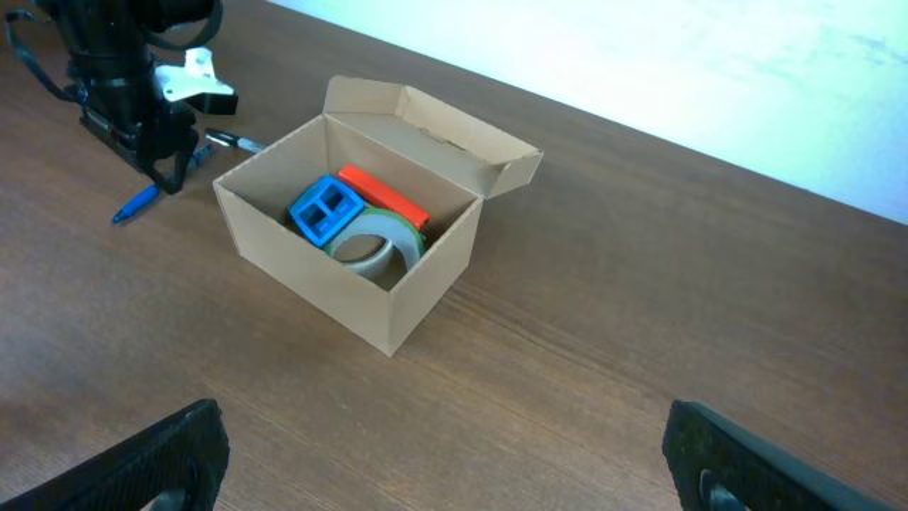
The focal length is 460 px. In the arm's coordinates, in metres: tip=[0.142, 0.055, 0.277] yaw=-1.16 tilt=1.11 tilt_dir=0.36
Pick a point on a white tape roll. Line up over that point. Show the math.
White tape roll: at (379, 222)
Going straight down, the gripper lands: below the picture
Error right in the picture ≈ -0.042 m
Error up in the picture ≈ 0.254 m
Picture right, in the arm's axes = (cos(yaw), sin(yaw)) = (cos(-1.16), sin(-1.16)) = (0.399, -0.917)
Picture up, in the arm's axes = (-sin(yaw), cos(yaw)) = (0.917, 0.399)
Move = error right * picture right + error up * picture up = -0.042 * (0.399, -0.917) + 0.254 * (0.917, 0.399) = (0.216, 0.140) m
Target = tip + move = (0.142, 0.055) + (0.216, 0.140) = (0.358, 0.195) m
Distance to move = sqrt(0.216^2 + 0.140^2) = 0.257 m
Lined up before moving (within 0.02 m)? 0.257 >= 0.02, so no
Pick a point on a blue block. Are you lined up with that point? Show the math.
Blue block: at (329, 205)
Going straight down, the gripper lands: below the picture
Error right in the picture ≈ -0.086 m
Error up in the picture ≈ 0.257 m
Picture right, in the arm's axes = (cos(yaw), sin(yaw)) = (cos(-1.16), sin(-1.16)) = (0.399, -0.917)
Picture up, in the arm's axes = (-sin(yaw), cos(yaw)) = (0.917, 0.399)
Move = error right * picture right + error up * picture up = -0.086 * (0.399, -0.917) + 0.257 * (0.917, 0.399) = (0.201, 0.181) m
Target = tip + move = (0.142, 0.055) + (0.201, 0.181) = (0.343, 0.236) m
Distance to move = sqrt(0.201^2 + 0.181^2) = 0.270 m
Lined up (within 0.02 m)? 0.270 >= 0.02, so no
